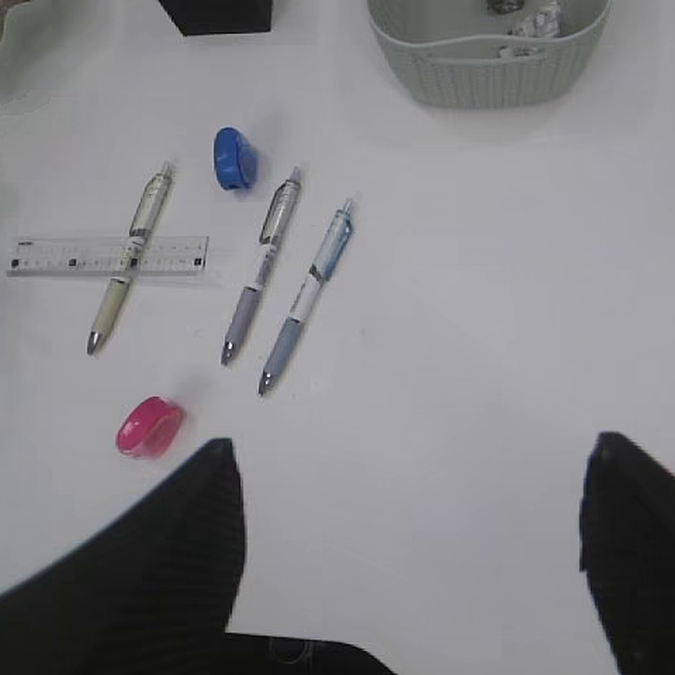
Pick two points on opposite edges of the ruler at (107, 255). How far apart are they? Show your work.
Physical size ≈ 15.2 cm
Opposite edges: (9, 257), (205, 255)
Apparent size = √((205 - 9)² + (257 - 255)²) = 196 px
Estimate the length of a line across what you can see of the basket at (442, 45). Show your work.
Physical size ≈ 13.0 cm
Opposite edges: (384, 54), (591, 54)
Apparent size = 591 - 384 = 207 px
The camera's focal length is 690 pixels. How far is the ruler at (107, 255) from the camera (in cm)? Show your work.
Distance from the camera = focal length · physical size / apparent size = 690 · 15.2 / 196 = 53.5 cm
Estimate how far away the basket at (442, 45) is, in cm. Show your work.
Distance from the camera = focal length · physical size / apparent size = 690 · 13.0 / 207 = 43.3 cm
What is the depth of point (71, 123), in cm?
53.9
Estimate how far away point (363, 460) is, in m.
0.448
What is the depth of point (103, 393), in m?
0.481
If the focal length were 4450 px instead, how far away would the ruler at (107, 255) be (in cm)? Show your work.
Distance from the camera = focal length · physical size / apparent size = 4450 · 15.2 / 196 = 345.1 cm
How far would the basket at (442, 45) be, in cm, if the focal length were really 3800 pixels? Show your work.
Distance from the camera = focal length · physical size / apparent size = 3800 · 13.0 / 207 = 238.6 cm
